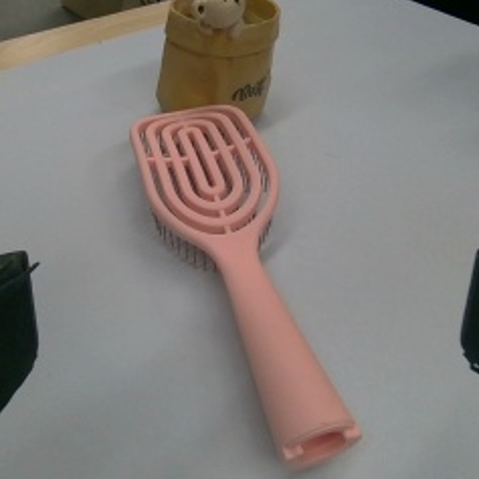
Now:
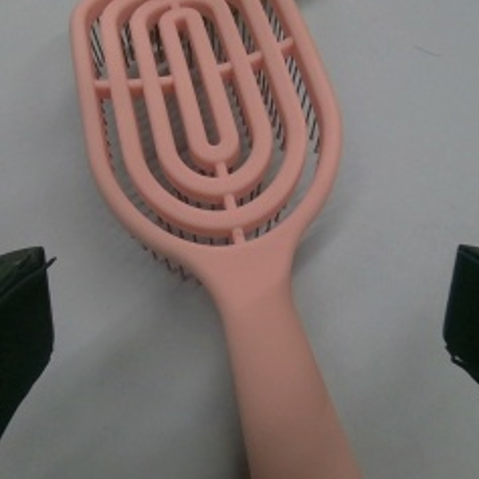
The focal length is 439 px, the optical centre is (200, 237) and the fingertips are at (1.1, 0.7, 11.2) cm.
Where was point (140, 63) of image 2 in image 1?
[169, 151]
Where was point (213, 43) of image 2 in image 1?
[208, 142]
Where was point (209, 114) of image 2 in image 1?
[208, 174]
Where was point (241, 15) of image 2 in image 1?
[222, 129]
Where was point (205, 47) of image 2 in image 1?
[204, 144]
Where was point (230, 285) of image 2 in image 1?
[226, 253]
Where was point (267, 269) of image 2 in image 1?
[247, 246]
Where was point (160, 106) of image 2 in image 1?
[182, 169]
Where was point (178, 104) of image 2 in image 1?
[191, 169]
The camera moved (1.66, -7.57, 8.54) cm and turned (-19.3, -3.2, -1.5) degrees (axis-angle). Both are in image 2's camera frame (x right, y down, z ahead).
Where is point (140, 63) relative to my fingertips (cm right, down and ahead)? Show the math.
Same point in image 1: (169, 151)
Lens distortion: small
Corrected for the turn = (169, 151) rotated by (19.3, 3.2, 1.5) degrees = (196, -21)
Parallax in y = -21 - 63 = -84 px
Pixels from centre = -21 - 237 = -258 px
Depth = (focal length * move down - pixels from centre * move ahead) / parallax = (439 * (-7.57) - (-258) * 8.54) / (-84) = (-3323.23 - (-2203.32)) / (-84) = -1119.91 / (-84) = 13.3 cm
Right of the camera = (x - centre x) * depth / focal length = (140 - 200) * 13.3 / 439 = -1.8 cm
Down from the camera = (y - centre y) * depth / focal length = (63 - 237) * 13.3 / 439 = -5.3 cm
Offset = (right, down, depth) - fingertips = (-1.8, -5.3, 13.3) - (1.1, 0.7, 11.2) = (-2.9, -6.0, 2.1) cm
Between the fingers? no
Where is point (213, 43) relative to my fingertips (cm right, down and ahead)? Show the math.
Same point in image 1: (208, 142)
Lens distortion: small
Corrected for the turn = (208, 142) rotated by (19.3, 3.2, 1.5) degrees = (241, -32)
Parallax in y = -32 - 43 = -75 px
Pixels from centre = -32 - 237 = -269 px
Depth = (focal length * move down - pixels from centre * move ahead) / parallax = (439 * (-7.57) - (-269) * 8.54) / (-75) = (-3323.23 - (-2297.26)) / (-75) = -1025.97 / (-75) = 13.7 cm
Right of the camera = (x - centre x) * depth / focal length = (213 - 200) * 13.7 / 439 = 0.4 cm
Down from the camera = (y - centre y) * depth / focal length = (43 - 237) * 13.7 / 439 = -6.1 cm
Offset = (right, down, depth) - fingertips = (0.4, -6.1, 13.7) - (1.1, 0.7, 11.2) = (-0.7, -6.8, 2.5) cm
Between the fingers? no
